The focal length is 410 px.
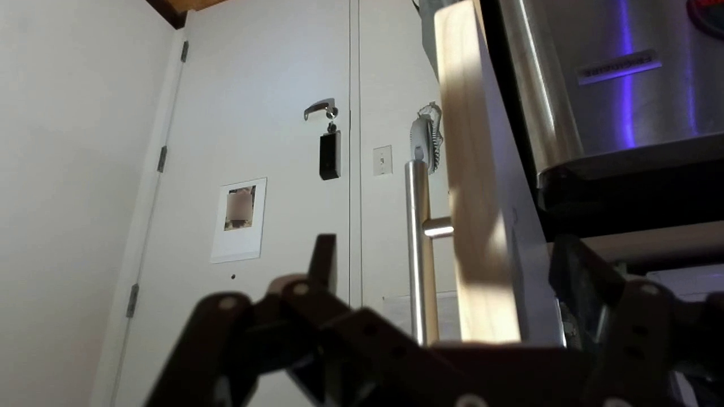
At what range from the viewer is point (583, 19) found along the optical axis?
50.3cm

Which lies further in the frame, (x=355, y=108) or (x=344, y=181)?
(x=355, y=108)

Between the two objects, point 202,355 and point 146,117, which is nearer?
point 202,355

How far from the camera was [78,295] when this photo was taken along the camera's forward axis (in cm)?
161.0

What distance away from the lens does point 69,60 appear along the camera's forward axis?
1763 mm

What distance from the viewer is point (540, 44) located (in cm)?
51.4

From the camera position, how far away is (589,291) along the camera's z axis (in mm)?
134

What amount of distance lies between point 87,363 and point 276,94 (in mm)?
1324

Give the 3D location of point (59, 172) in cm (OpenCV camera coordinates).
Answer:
(-120.3, -12.5, 163.6)

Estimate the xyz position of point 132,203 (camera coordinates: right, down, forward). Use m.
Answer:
(-1.069, -0.005, 1.909)

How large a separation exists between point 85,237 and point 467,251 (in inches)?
75.78

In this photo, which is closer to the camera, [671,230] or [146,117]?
[671,230]

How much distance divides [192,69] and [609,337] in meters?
2.484

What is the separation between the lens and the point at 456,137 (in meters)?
0.164

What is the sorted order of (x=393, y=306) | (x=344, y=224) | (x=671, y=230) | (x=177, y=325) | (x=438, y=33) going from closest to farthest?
(x=438, y=33) < (x=671, y=230) < (x=393, y=306) < (x=344, y=224) < (x=177, y=325)

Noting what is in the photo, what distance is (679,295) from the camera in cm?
51.6

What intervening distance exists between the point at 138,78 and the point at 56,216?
0.841 meters

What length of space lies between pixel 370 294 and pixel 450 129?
120.5 centimetres

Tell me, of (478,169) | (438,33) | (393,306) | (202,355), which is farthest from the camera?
(393,306)

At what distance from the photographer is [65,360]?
1.522m

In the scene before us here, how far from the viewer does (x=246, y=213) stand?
166.4 centimetres

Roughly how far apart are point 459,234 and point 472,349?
65 millimetres

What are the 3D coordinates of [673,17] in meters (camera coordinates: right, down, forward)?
(0.341, -0.208, 0.461)
